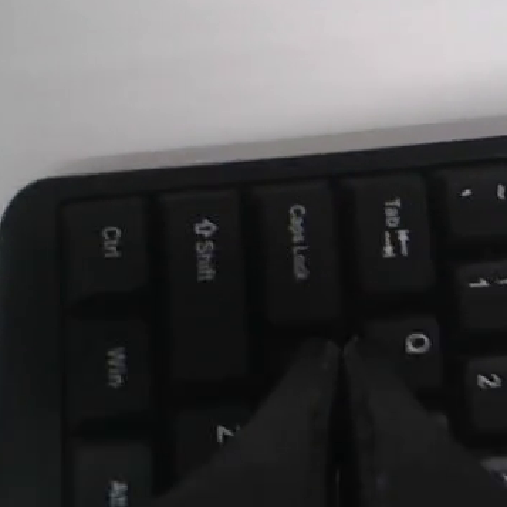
In the left-right direction, how far is the keyboard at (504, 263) from the fingers (mm)? Answer in JSON. Positive means right.
Answer:
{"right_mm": 33}
How far back from the lens is the keyboard (mm)? Answer in JSON.
Answer:
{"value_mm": 140}
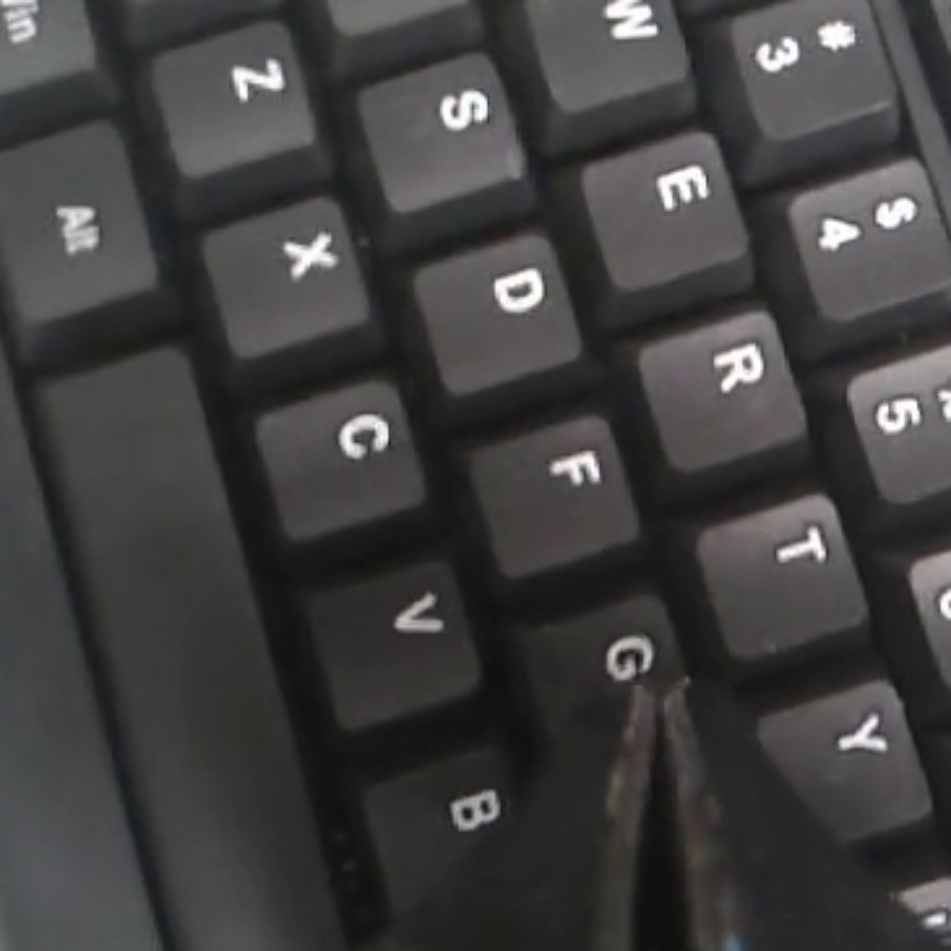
In the left-right direction, how far is the keyboard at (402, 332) from the fingers (mm)? Answer in JSON. Use signs: + is right.
Answer:
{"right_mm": -25}
How far back from the lens is the keyboard (mm)? Answer in JSON.
Answer:
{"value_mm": 130}
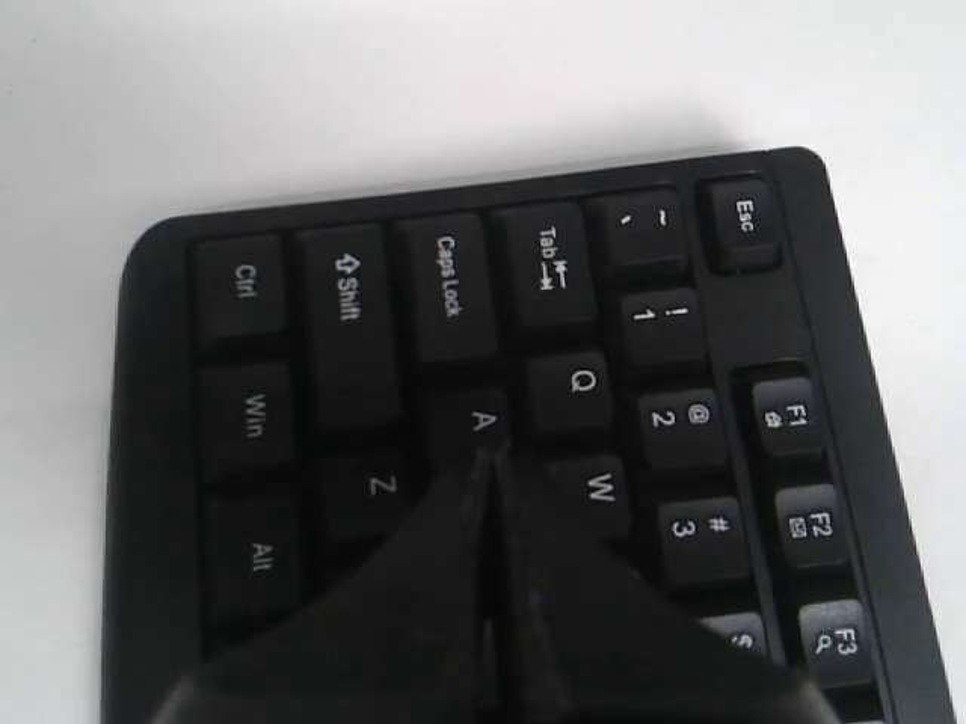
In the left-right direction, how far is the keyboard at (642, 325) from the fingers (mm)? Answer in JSON. Use signs: + is right.
Answer:
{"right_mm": 28}
How far back from the lens is the keyboard (mm)? Answer in JSON.
Answer:
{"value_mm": 137}
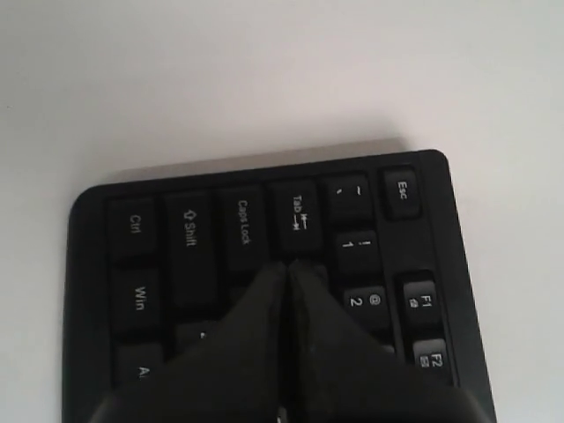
In the left-right direction, how far is the keyboard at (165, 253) from the fingers (mm)? Answer in JSON. Count right as positive.
Answer:
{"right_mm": -41}
How far back from the lens is the keyboard (mm)? Answer in JSON.
Answer:
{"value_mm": 150}
